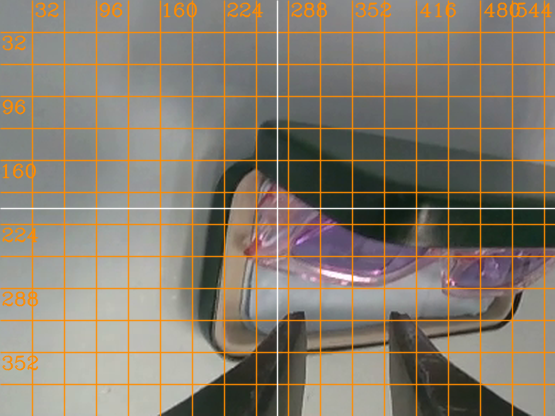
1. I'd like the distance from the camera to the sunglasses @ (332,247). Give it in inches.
approx. 7.8 inches
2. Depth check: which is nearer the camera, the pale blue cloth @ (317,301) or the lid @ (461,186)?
the lid
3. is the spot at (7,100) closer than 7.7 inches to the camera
yes
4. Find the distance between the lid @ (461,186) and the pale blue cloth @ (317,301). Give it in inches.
approx. 3.8 inches
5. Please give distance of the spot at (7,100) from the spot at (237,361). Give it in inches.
approx. 4.1 inches
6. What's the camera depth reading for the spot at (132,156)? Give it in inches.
approx. 6.7 inches
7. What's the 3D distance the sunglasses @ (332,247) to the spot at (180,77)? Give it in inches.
approx. 3.0 inches
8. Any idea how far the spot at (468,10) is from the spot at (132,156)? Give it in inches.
approx. 5.7 inches
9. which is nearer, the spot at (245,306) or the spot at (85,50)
the spot at (85,50)
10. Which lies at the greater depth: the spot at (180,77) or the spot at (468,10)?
the spot at (468,10)
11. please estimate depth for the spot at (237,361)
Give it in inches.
approx. 7.6 inches
